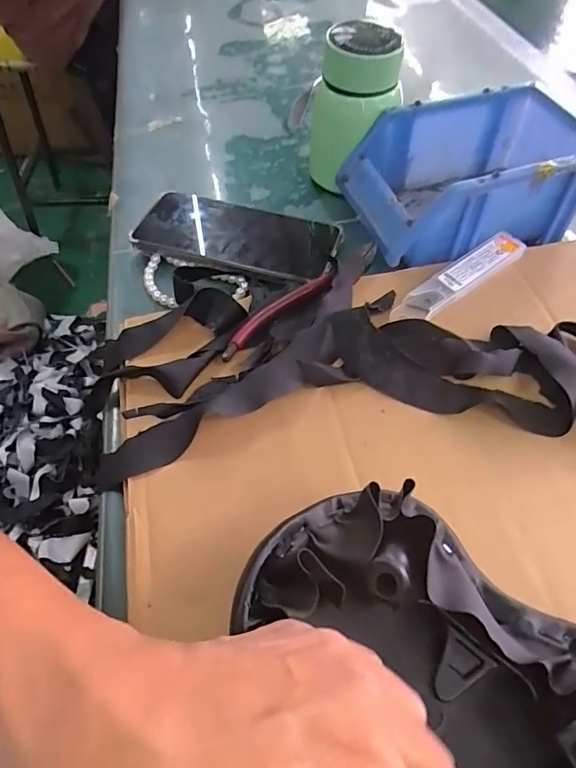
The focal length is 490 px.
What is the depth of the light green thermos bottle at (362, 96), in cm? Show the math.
Opposite edges: (352, 19), (339, 193)
Real size ≈ 15.0 cm
Apparent size = √((352 − 339)² + (193 − 19)²) = 174 px
Depth = focal length × real size / apparent size = 490 × 15.0 / 174 = 42.2 cm
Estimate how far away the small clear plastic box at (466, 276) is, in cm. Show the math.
Opposite edges: (396, 320), (516, 238)
Real size ≈ 10.8 cm
Apparent size = √((516 − 396)² + (320 − 238)²) = 145 px
Depth = focal length × real size / apparent size = 490 × 10.8 / 145 = 36.5 cm
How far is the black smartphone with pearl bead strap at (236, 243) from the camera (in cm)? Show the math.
Opposite edges: (142, 219), (332, 259)
Real size ≈ 15.8 cm
Apparent size = √((332 − 142)² + (259 − 219)²) = 194 px
Depth = focal length × real size / apparent size = 490 × 15.8 / 194 = 39.9 cm
